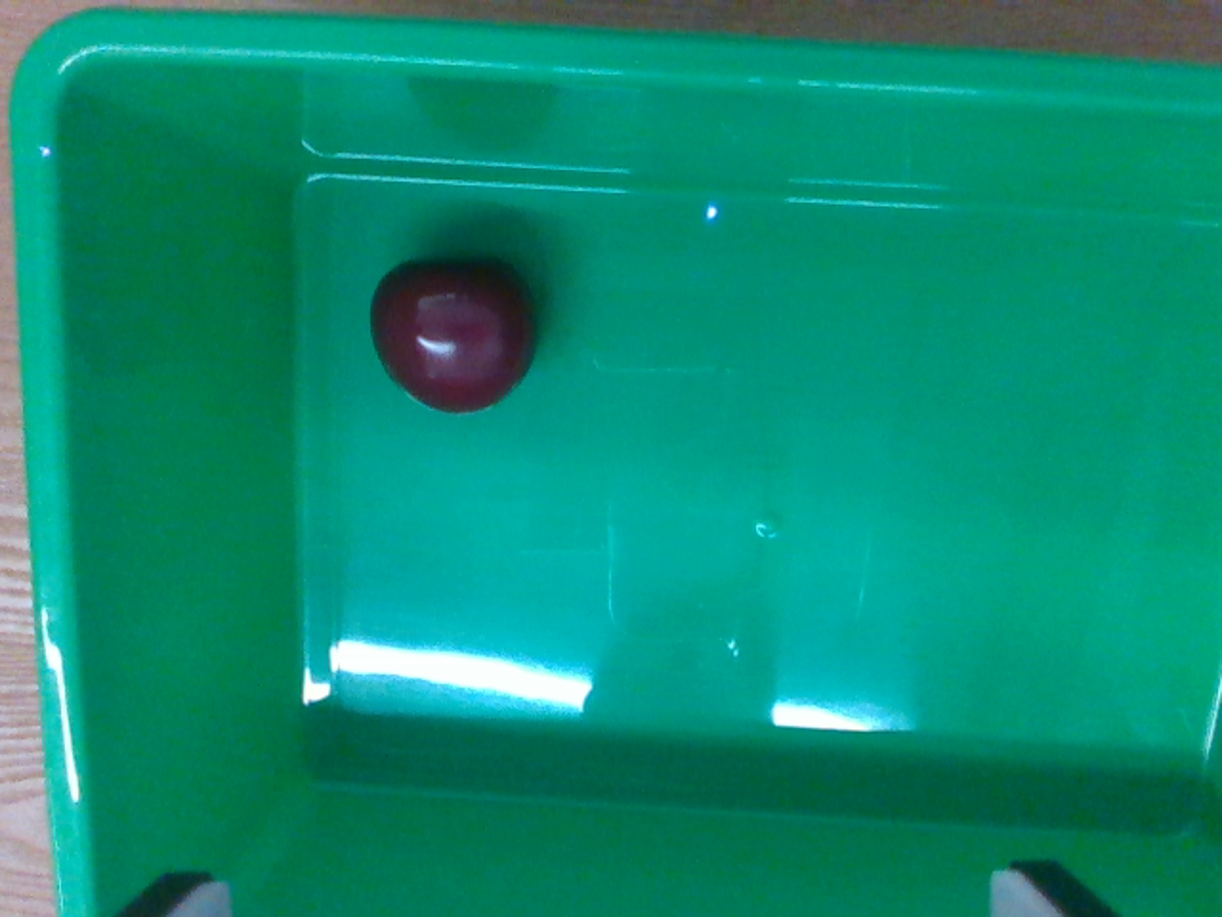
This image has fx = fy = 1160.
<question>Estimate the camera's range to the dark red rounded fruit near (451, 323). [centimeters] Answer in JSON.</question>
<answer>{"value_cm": 36.8}</answer>
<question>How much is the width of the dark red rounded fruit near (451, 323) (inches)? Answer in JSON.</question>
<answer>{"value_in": 2.0}</answer>
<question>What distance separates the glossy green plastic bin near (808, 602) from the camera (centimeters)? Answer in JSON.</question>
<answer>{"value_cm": 43.0}</answer>
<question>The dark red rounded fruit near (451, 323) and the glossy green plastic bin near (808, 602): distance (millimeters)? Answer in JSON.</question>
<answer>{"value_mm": 167}</answer>
